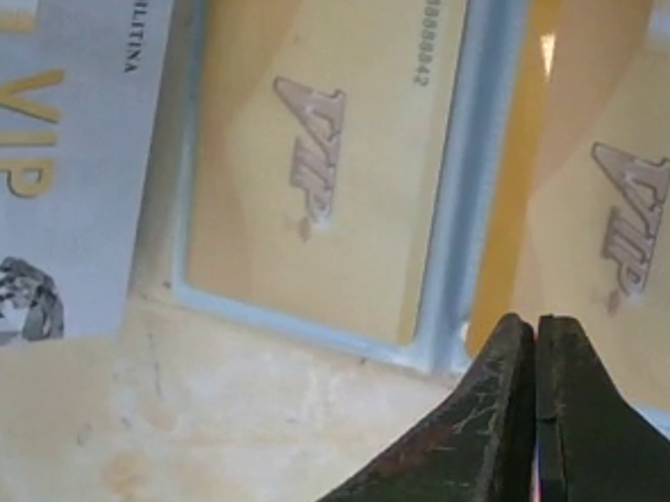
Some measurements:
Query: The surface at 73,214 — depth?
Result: about 212 mm
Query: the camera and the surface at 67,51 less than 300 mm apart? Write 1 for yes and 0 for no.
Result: 1
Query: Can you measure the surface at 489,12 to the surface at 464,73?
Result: about 13 mm
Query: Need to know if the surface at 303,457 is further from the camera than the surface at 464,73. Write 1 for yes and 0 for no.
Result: 1
